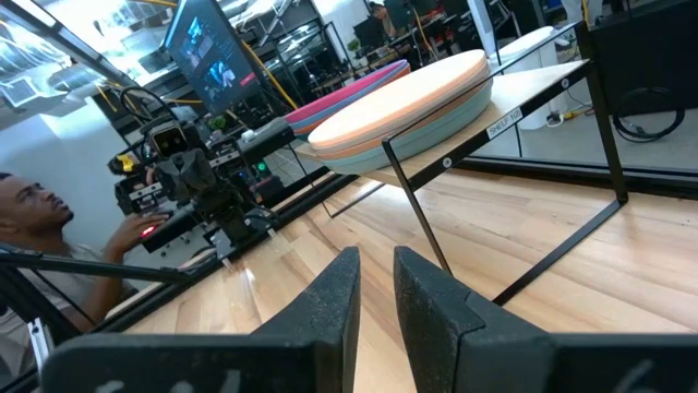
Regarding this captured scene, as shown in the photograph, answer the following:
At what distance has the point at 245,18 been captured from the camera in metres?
4.053

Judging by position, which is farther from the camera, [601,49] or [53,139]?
[53,139]

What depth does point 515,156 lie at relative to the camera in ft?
1.589

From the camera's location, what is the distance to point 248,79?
1.136 meters

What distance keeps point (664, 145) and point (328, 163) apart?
6.371 ft

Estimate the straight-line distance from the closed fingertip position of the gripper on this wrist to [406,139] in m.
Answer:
0.173

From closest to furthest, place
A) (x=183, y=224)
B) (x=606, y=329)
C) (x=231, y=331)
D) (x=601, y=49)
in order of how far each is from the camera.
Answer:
1. (x=606, y=329)
2. (x=231, y=331)
3. (x=183, y=224)
4. (x=601, y=49)

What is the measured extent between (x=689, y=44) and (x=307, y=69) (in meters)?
3.507

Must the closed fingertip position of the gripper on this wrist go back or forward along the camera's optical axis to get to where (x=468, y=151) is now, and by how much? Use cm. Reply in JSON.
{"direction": "forward", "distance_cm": 15.4}

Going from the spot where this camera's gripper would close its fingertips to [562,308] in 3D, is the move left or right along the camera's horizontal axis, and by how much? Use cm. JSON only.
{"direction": "right", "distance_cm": 15.5}

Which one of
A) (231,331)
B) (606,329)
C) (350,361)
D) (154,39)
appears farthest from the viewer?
(154,39)

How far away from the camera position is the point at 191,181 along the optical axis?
21.59 inches

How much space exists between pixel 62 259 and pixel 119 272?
0.308 feet

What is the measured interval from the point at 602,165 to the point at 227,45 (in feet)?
3.501

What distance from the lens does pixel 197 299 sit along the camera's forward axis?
2.040 ft

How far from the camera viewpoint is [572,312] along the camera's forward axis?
26.1 cm

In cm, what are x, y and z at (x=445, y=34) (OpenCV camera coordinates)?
(111.7, -184.8, 395.8)

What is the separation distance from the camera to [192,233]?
119.0 centimetres

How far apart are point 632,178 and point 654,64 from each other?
1890mm

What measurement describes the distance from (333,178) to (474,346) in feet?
2.540

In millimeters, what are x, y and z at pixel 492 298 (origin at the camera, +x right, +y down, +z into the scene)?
(129, 88, 311)

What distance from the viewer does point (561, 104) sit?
237.2cm

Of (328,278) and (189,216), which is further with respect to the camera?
(189,216)

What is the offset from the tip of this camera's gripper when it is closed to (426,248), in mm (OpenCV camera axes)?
(87, 41, 319)

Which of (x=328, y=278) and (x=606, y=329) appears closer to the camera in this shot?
(x=328, y=278)

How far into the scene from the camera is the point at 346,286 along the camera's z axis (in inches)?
3.02

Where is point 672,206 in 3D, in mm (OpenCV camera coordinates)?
(283, 7, 304)
